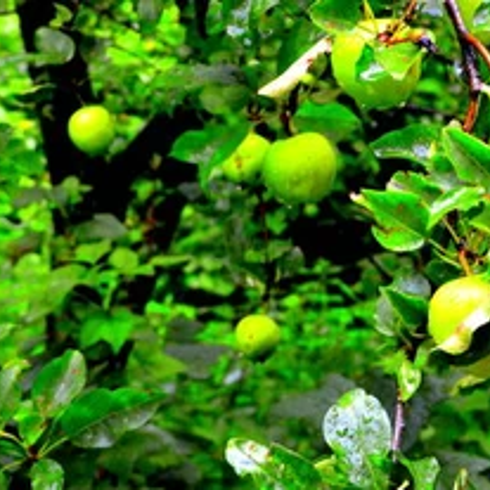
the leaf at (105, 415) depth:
1.48 m
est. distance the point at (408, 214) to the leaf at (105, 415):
0.42 m
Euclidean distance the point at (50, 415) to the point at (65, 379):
0.03 m
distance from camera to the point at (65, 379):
1.47 m
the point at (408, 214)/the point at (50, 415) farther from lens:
The point at (50, 415)
